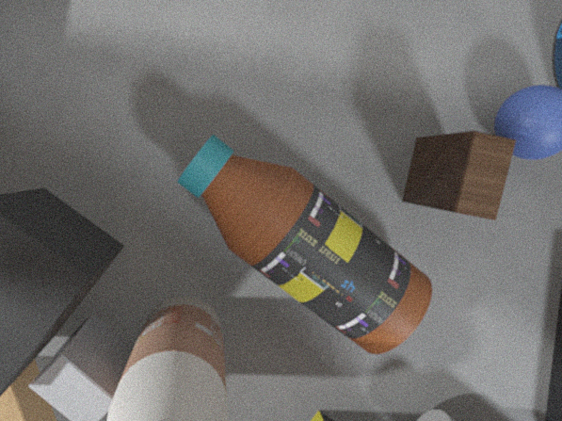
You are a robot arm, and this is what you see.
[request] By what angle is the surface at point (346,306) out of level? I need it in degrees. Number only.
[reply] 26
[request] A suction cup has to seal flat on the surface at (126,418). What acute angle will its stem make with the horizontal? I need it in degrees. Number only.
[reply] 21
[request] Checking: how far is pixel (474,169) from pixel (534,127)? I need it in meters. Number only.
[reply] 0.056
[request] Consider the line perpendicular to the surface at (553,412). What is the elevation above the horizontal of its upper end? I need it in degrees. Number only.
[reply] 0
